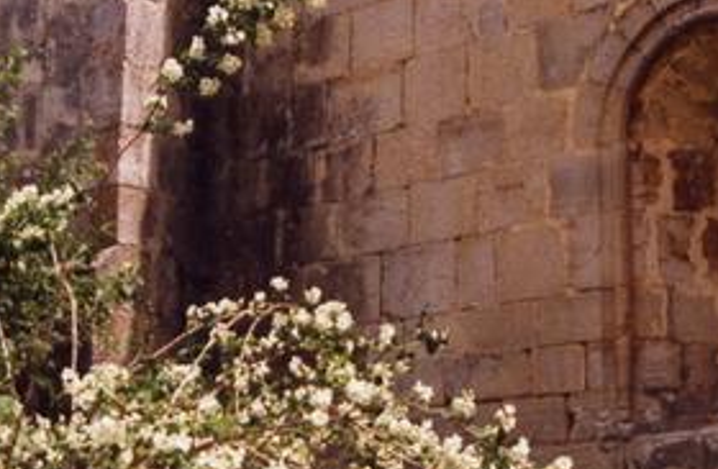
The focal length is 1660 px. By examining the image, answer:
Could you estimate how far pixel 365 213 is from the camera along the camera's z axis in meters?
7.99

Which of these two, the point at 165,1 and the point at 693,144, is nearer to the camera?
the point at 693,144

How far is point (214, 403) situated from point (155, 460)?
26 cm

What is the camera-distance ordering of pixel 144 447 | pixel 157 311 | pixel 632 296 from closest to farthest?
pixel 144 447 → pixel 632 296 → pixel 157 311

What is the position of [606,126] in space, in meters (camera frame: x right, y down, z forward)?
(1.07, -0.46, 7.14)

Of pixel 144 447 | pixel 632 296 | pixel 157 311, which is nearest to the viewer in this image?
pixel 144 447

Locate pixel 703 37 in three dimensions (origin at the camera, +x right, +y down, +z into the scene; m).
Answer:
(1.45, -0.83, 6.99)

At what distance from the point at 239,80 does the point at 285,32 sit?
0.39 m

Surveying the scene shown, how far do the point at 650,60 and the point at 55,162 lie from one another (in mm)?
3027

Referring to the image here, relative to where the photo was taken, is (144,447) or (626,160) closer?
(144,447)

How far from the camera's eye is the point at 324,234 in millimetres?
8163

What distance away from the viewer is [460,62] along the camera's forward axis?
7.75 m

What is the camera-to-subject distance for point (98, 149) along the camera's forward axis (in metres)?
8.41

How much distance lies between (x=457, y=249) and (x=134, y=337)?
5.61ft

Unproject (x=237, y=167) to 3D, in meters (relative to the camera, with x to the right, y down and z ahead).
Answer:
(-0.63, -0.35, 8.64)

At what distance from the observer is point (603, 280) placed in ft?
23.0

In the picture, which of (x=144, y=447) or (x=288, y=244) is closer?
(x=144, y=447)

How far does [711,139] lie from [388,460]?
2884 mm

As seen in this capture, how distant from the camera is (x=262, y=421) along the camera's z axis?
485cm

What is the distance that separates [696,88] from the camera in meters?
7.15

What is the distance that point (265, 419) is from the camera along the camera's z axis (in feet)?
15.9

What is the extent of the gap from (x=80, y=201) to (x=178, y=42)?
2991 mm

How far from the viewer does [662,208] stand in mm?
7141
